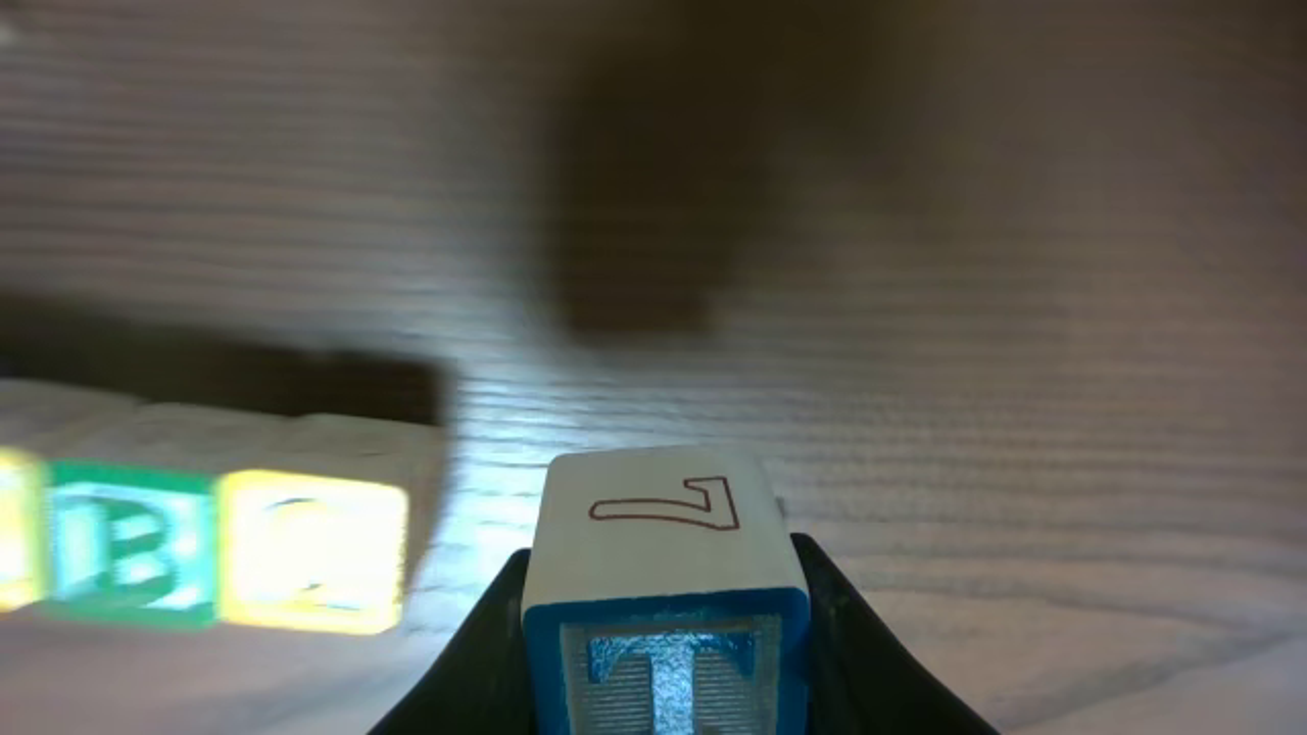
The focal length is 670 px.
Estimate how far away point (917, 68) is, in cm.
13.0
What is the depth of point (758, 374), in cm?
14.4
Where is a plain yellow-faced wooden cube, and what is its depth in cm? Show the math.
Position in the image: (311, 529)
Edges: (219, 545), (404, 559)
Apparent size = sqrt((404 - 219)^2 + (559 - 545)^2) = 186 px
Real size ≈ 3.2 cm
Depth = focal length * real size / apparent size = 670 * 3.2 / 186 = 11.5 cm
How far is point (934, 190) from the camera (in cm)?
13.6
